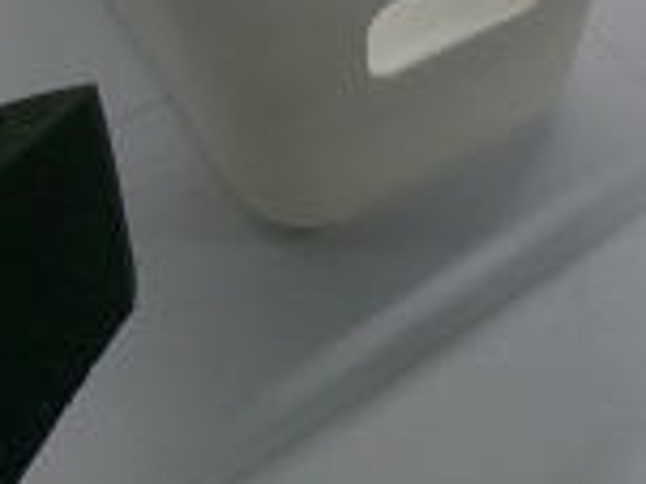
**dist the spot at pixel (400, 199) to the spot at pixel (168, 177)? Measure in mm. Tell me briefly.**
About 54 mm apart.

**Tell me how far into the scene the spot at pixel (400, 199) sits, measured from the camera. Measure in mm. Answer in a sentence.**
It's 221 mm away.

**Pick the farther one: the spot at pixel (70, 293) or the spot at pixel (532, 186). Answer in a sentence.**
It would be the spot at pixel (532, 186).

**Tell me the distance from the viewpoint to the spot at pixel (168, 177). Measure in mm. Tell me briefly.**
Looks like 230 mm.

